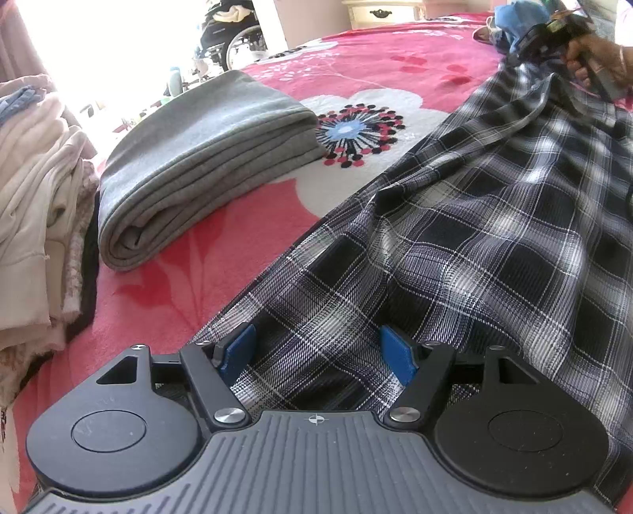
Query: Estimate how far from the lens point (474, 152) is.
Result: About 8.2 inches
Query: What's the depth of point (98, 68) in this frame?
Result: About 56.2 inches
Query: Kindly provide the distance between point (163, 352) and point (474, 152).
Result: About 11.0 inches
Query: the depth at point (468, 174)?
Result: About 7.8 inches
